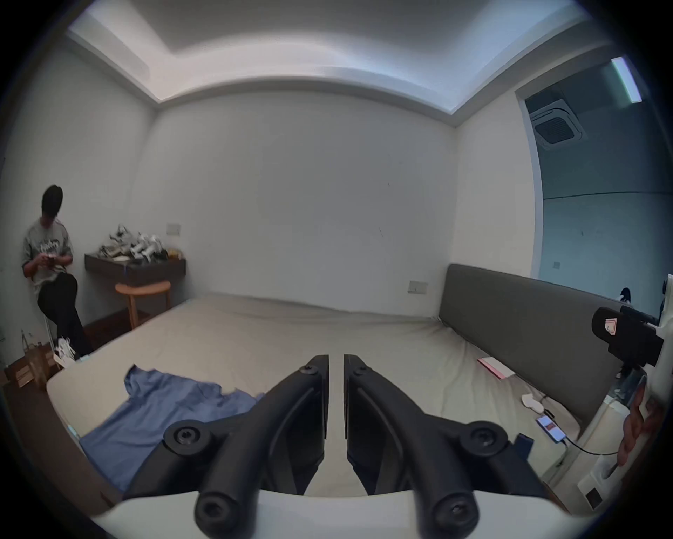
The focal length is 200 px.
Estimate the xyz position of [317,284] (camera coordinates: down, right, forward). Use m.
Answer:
(0.108, -0.145, 1.518)

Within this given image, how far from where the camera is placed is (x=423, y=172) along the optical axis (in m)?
1.461

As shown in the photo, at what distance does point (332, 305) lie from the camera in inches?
60.86

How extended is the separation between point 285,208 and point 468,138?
1.716 m

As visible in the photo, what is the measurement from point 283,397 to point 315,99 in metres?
1.981

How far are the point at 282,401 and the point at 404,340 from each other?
119.2cm

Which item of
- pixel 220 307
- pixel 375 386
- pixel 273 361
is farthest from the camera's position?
pixel 220 307

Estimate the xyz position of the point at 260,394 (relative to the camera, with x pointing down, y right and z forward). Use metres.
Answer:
(0.410, -0.251, 0.547)

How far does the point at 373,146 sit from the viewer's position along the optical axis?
140.7 cm

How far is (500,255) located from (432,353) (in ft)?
2.538

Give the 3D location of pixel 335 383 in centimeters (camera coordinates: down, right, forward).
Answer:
(43.2, -0.5, 68.6)

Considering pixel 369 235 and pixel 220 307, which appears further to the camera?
pixel 369 235

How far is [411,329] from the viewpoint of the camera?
130.0cm

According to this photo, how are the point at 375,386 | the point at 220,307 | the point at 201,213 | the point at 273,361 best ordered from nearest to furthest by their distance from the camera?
the point at 375,386
the point at 273,361
the point at 220,307
the point at 201,213

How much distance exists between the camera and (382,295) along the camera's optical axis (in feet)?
5.142

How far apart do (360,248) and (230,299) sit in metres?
1.064

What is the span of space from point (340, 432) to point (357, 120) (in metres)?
1.958

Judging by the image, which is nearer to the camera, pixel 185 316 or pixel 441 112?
pixel 185 316

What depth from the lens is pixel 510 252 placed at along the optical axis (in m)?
0.915

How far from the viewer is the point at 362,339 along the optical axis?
108.6cm

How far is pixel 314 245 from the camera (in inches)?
58.25

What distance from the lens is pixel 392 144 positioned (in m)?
1.413
